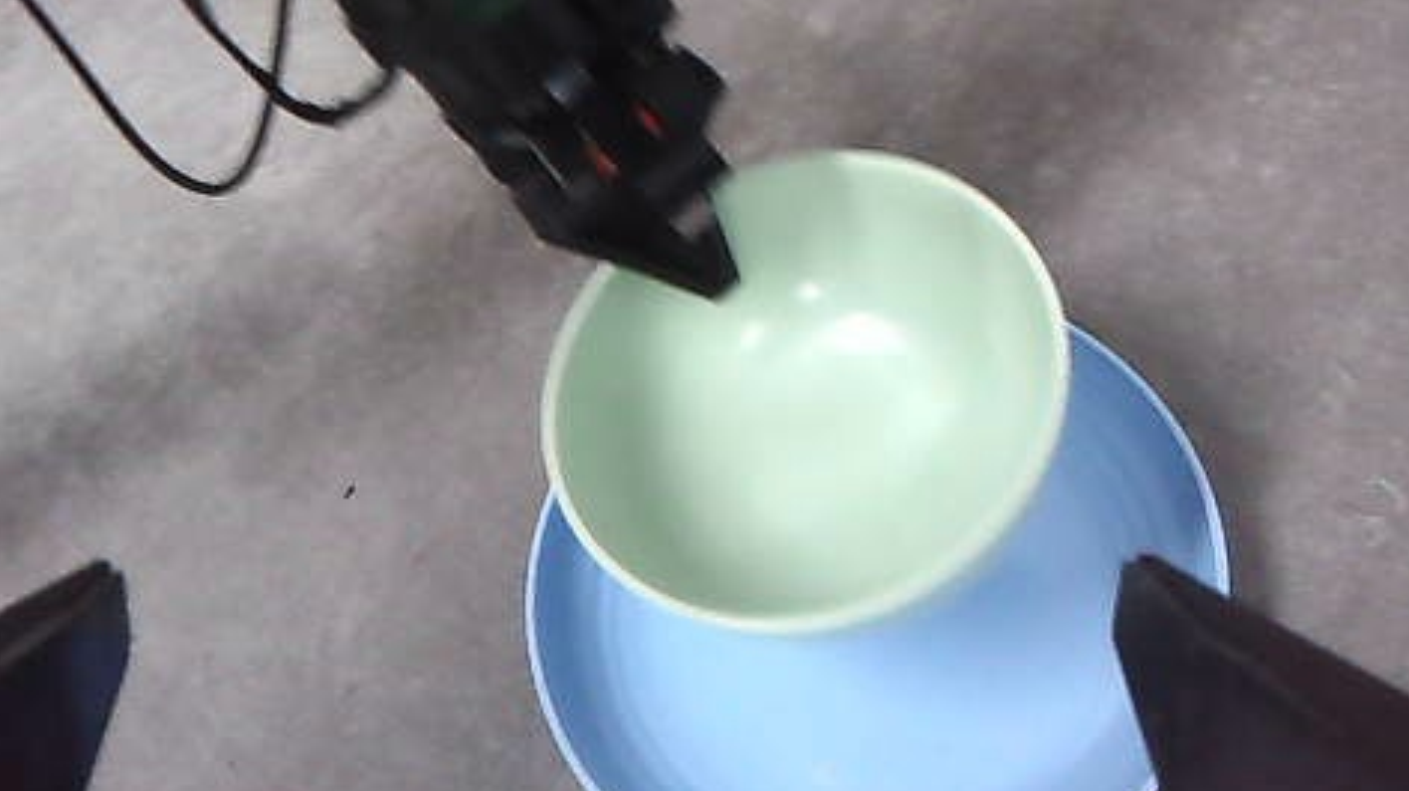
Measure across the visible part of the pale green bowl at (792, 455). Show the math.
Real size ≈ 13.7 cm
Edges: (595, 554), (1030, 244)
Size in pixels = √((1030 - 595)² + (554 - 244)²) = 534 px
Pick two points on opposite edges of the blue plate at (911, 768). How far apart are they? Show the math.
Real size ≈ 18.8 cm
Edges: (572, 768), (1225, 554)
Size in pixels = √((1225 - 572)² + (768 - 554)²) = 687 px
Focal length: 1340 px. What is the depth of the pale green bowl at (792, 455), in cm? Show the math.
Distance = focal length × real size / size in pixels = 1340 × 13.7 / 534 = 34.4 cm
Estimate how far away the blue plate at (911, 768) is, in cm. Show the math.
Distance = focal length × real size / size in pixels = 1340 × 18.8 / 687 = 36.7 cm
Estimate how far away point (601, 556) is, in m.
0.350
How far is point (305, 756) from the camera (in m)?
0.430
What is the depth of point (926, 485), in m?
0.356
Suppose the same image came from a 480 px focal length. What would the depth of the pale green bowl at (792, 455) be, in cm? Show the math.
Distance = focal length × real size / size in pixels = 480 × 13.7 / 534 = 12.3 cm
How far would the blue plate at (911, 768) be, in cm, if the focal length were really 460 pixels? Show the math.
Distance = focal length × real size / size in pixels = 460 × 18.8 / 687 = 12.6 cm
